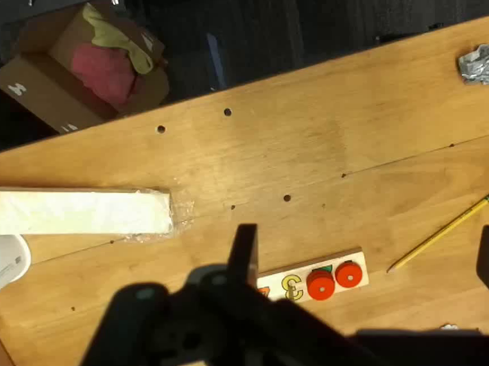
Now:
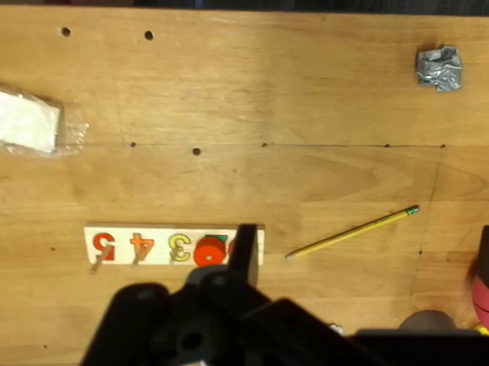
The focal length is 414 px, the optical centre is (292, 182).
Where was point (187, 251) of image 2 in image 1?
[299, 289]
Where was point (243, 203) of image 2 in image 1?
[337, 233]
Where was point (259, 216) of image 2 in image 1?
[354, 240]
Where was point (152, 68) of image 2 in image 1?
[236, 138]
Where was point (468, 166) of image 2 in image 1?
out of view
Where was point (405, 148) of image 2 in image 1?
[469, 142]
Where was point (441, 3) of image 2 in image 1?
[437, 5]
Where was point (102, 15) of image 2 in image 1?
[188, 107]
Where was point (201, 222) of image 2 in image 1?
[305, 259]
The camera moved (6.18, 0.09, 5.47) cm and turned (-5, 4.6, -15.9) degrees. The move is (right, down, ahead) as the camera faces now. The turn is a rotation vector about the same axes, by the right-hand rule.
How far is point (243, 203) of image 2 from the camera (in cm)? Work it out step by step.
Same point in image 1: (337, 233)
Lens distortion: small
Corrected for the turn = (337, 233) rotated by (5, -4.6, 15.9) degrees = (293, 203)
Parallax in x = 293 - 243 = 50 px
Pixels from centre = 293 - 292 = 1 px
Depth = (focal length * move right - pixels from centre * move ahead) / parallax = (414 * 6.18 - 1 * 5.47) / 50 = (2558.52 - 5.47) / 50 = 2553.05 / 50 = 51.1 cm
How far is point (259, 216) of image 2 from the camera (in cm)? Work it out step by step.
Same point in image 1: (354, 240)
Lens distortion: small
Corrected for the turn = (354, 240) rotated by (5, -4.6, 15.9) degrees = (307, 214)
Parallax in x = 307 - 259 = 48 px
Pixels from centre = 307 - 292 = 15 px
Depth = (focal length * move right - pixels from centre * move ahead) / parallax = (414 * 6.18 - 15 * 5.47) / 48 = (2558.52 - 82.05) / 48 = 2476.47 / 48 = 51.6 cm
